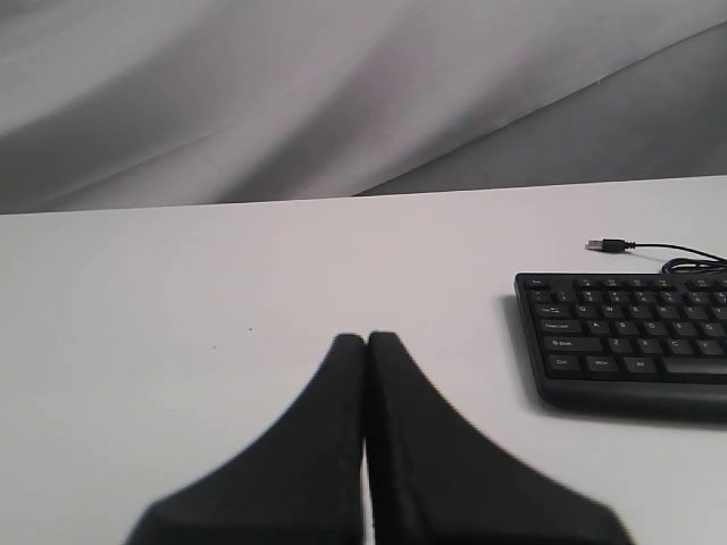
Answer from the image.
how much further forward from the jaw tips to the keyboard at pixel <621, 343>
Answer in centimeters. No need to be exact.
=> 22
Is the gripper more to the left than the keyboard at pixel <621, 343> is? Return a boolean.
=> true
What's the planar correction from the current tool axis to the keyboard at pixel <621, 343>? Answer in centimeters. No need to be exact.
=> 17 to the right, 12 down
